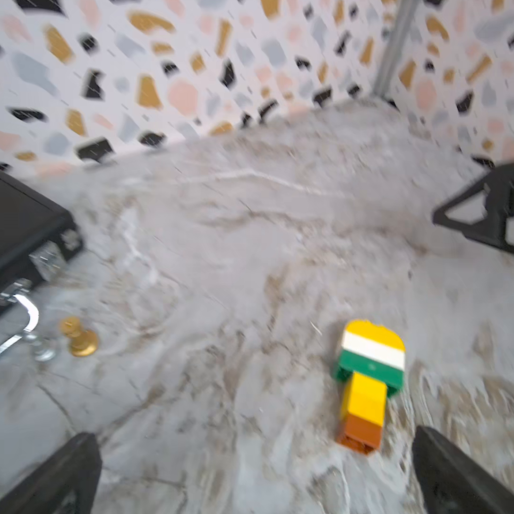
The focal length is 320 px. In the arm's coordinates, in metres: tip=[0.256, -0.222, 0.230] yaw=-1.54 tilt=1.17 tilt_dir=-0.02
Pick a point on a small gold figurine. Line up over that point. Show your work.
Small gold figurine: at (77, 336)
Spot straight below the gripper: (229, 512)
Error right in the picture: about -0.160 m
Error up in the picture: about 0.134 m
Picture right, in the arm's axes = (cos(yaw), sin(yaw)) = (cos(-1.54), sin(-1.54)) = (0.031, -1.000)
Picture up, in the arm's axes = (-sin(yaw), cos(yaw)) = (1.000, 0.031)
Move = error right * picture right + error up * picture up = -0.160 * (0.031, -1.000) + 0.134 * (1.000, 0.031) = (0.129, 0.164) m
Target = tip + move = (0.256, -0.222) + (0.129, 0.164) = (0.385, -0.058) m
Distance to move = sqrt(0.129^2 + 0.164^2) = 0.209 m
Lined up before the move (within 0.02 m)? 0.209 >= 0.02, so no
